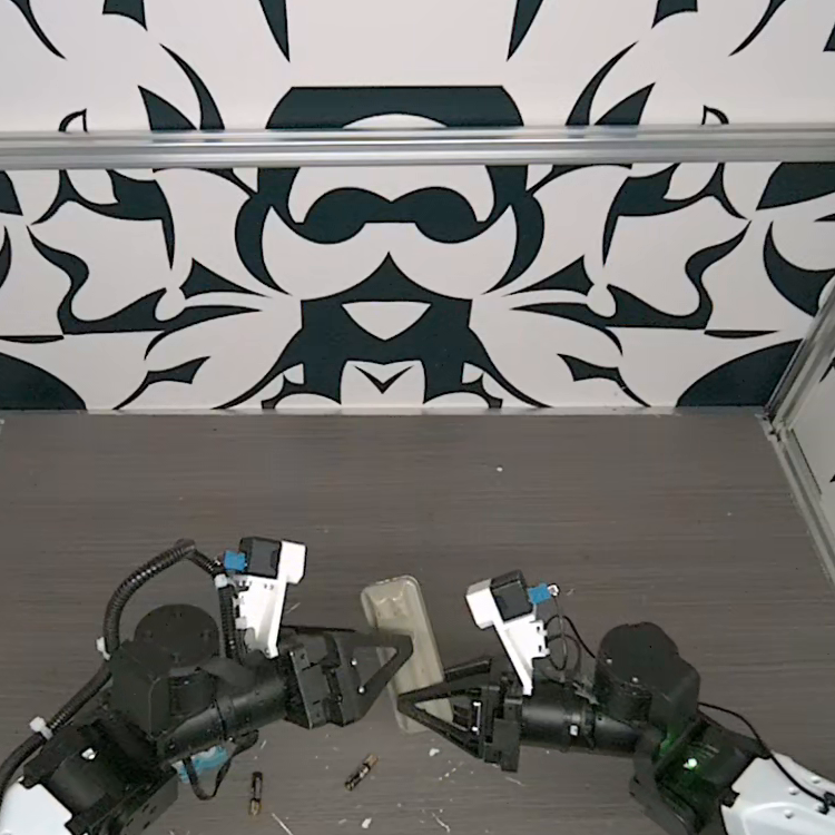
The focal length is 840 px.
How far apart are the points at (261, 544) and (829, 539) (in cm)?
88.8
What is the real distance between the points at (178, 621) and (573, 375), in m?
0.839
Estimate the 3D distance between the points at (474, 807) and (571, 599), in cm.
29.3
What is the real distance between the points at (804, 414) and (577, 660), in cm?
80.3
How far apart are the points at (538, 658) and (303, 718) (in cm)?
19.7
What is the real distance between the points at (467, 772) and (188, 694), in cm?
43.6
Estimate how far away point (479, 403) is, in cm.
127.1
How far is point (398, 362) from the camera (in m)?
1.188
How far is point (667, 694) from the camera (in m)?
0.586
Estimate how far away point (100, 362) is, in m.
1.201
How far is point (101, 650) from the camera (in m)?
0.555
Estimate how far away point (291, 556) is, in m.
0.664
